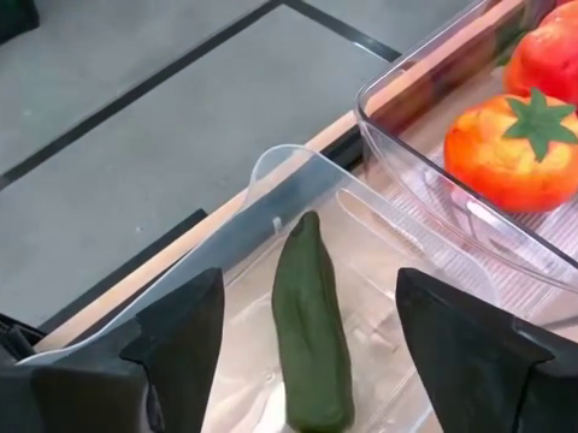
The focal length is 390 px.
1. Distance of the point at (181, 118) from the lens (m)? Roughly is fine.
1.5
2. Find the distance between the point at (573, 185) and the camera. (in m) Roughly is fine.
0.2
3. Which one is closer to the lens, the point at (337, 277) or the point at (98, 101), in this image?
point at (337, 277)
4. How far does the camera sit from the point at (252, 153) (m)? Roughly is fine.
1.4
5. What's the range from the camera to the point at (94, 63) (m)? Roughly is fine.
1.8
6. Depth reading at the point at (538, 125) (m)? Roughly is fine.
0.2
